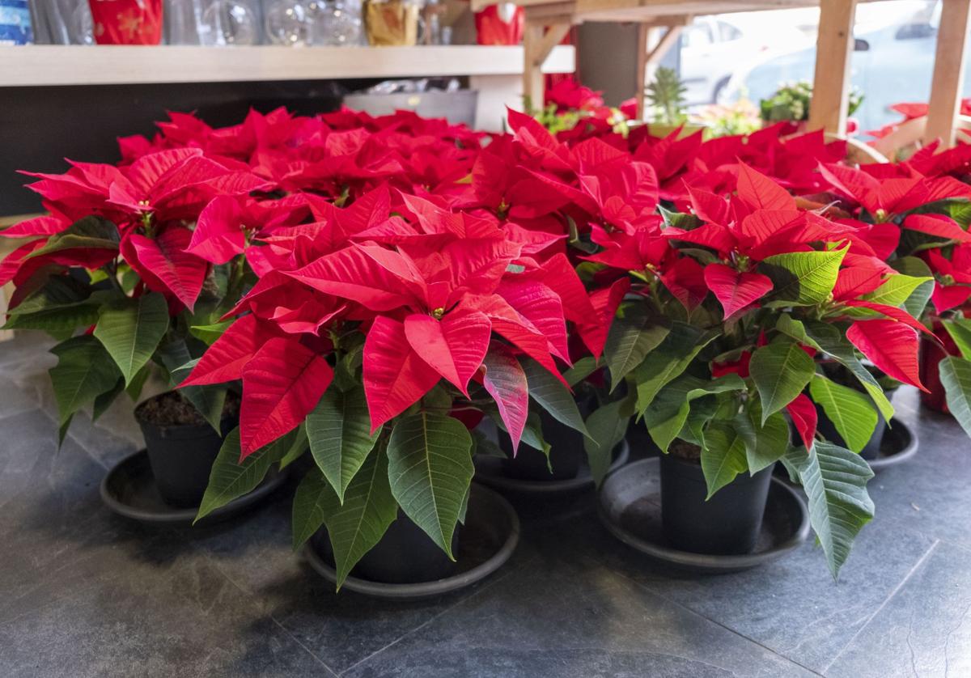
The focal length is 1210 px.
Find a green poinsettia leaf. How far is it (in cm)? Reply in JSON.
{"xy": [430, 472], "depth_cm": 97.5}
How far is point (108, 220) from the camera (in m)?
1.12
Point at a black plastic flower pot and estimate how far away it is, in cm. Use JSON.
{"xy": [400, 556], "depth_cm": 109.6}
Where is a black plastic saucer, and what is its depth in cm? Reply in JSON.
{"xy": [472, 552], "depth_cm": 117.5}
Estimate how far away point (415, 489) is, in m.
0.96
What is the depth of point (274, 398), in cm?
93.9
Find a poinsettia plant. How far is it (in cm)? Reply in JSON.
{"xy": [387, 364], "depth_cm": 90.5}
